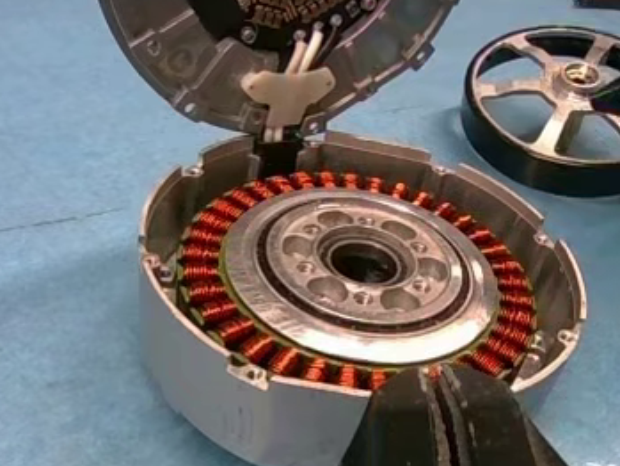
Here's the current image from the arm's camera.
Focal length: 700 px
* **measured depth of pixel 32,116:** 0.23 meters
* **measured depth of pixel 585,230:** 0.23 meters
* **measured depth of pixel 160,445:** 0.14 meters
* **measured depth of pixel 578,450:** 0.15 meters
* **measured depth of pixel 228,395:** 0.12 meters
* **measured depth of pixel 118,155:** 0.22 meters
